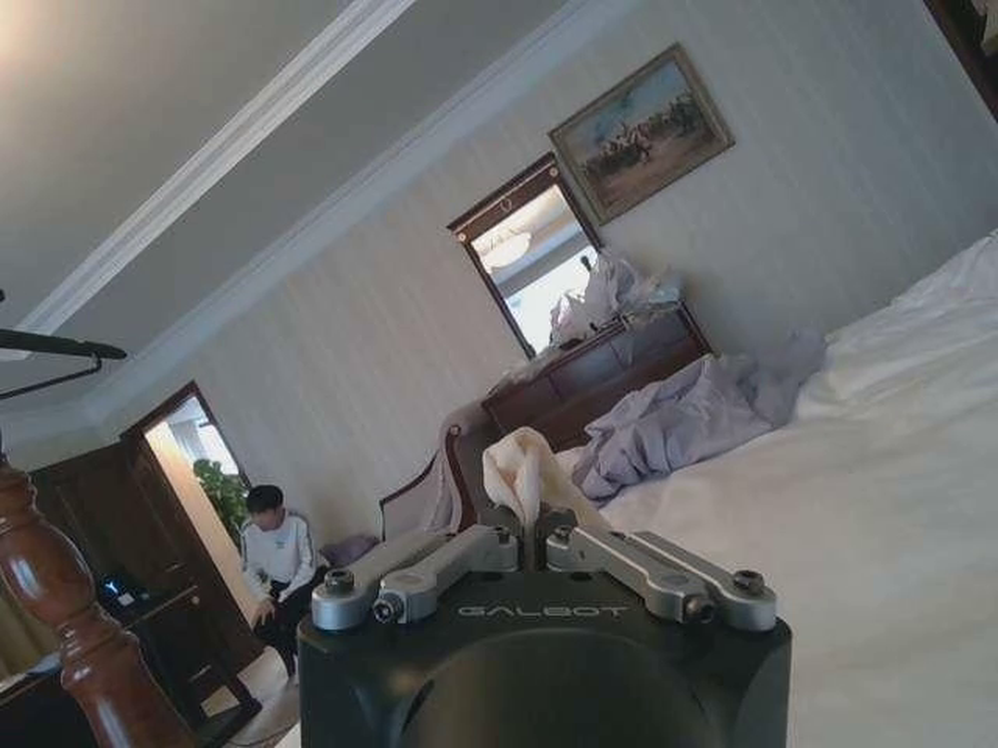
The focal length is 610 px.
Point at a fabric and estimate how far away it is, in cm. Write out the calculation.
Pixel: (278, 553)
Edges: (244, 562), (312, 547)
Size in the image = √((312 − 244)² + (562 − 547)²) = 70 px
Real size ≈ 43.3 cm
Depth = focal length × real size ÷ size in the image = 610 × 43.3 ÷ 70 = 377.3 cm
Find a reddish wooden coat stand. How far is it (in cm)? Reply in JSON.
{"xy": [105, 673], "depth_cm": 76.7}
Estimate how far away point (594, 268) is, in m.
3.123
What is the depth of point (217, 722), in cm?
329.2
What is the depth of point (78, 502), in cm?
433.1
